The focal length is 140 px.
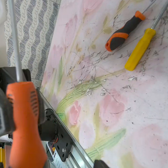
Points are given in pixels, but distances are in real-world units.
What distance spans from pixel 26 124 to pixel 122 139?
24.2 centimetres

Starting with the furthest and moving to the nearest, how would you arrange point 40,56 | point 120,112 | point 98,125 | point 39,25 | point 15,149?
point 40,56
point 39,25
point 98,125
point 120,112
point 15,149

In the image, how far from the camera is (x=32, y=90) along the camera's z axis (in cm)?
7.9

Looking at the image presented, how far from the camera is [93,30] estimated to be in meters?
0.400

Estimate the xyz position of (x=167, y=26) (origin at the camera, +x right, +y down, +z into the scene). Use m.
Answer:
(0.122, -0.083, 0.260)

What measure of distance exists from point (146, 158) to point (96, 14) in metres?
0.328

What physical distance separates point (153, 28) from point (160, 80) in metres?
0.082

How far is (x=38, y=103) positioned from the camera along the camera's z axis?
0.282ft

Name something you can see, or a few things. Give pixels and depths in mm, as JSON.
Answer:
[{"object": "orange-black driver", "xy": [122, 33], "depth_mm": 298}]

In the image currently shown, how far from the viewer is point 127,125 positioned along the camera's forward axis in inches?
11.00

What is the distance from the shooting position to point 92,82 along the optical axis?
1.217ft

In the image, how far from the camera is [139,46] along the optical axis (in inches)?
10.62

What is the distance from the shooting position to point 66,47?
0.505 m

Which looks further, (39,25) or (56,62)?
(39,25)

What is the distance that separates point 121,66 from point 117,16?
0.363 feet

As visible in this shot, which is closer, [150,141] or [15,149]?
[15,149]

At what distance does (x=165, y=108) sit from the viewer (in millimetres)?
241

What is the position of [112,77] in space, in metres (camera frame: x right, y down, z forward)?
(0.056, -0.012, 0.324)
